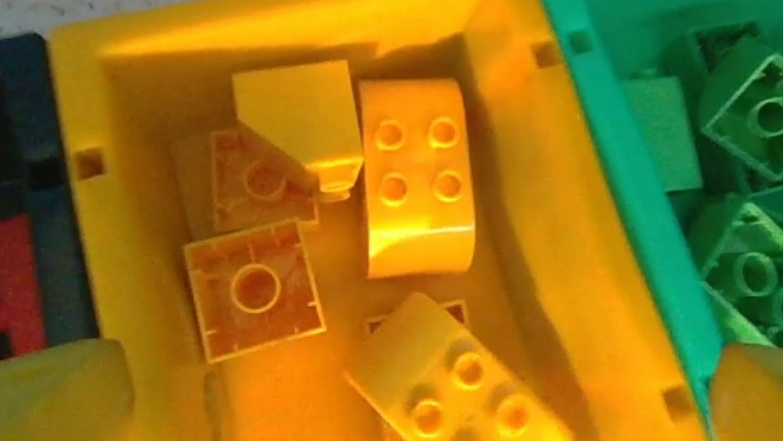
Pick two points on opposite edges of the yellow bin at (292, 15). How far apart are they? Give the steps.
Physical size ≈ 11.9 cm
Opposite edges: (103, 331), (623, 234)
Size in the image = √((623 - 103)² + (331 - 234)²) = 529 px
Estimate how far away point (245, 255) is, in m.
0.18
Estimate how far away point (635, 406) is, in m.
0.15
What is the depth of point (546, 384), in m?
0.21
